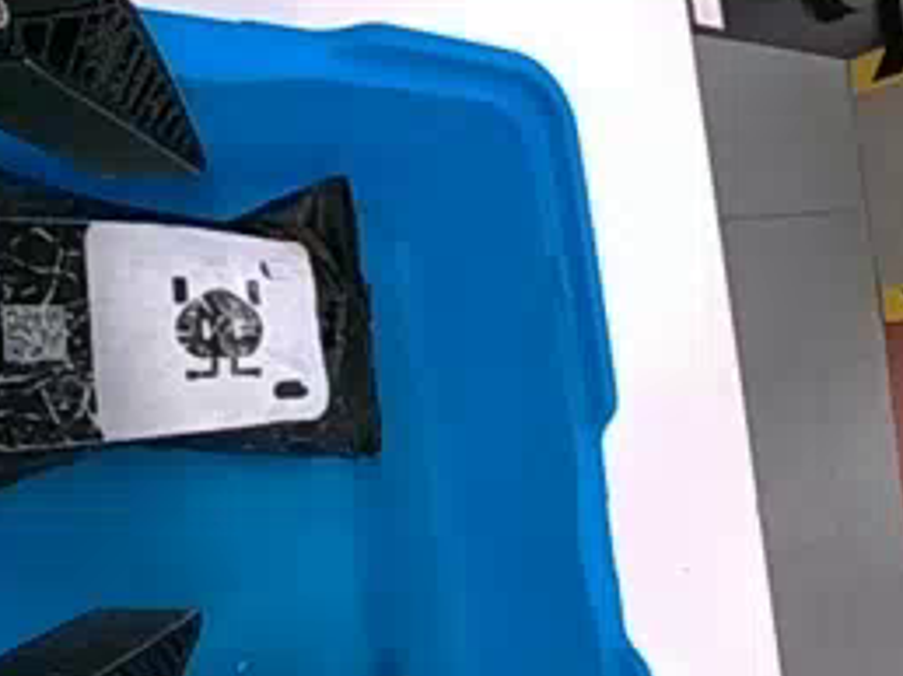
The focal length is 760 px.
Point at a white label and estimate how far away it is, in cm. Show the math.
Position in the image: (204, 302)
Endpoints: (91, 334), (317, 313)
Span in pixels = sqrt((317 - 91)^2 + (334 - 313)^2) = 227 px
Physical span ≈ 6.3 cm
Depth = focal length * physical span / span in pixels = 760 * 6.3 / 227 = 21.1 cm
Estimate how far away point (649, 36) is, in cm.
38.8
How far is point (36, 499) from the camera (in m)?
0.216
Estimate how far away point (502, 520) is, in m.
0.274
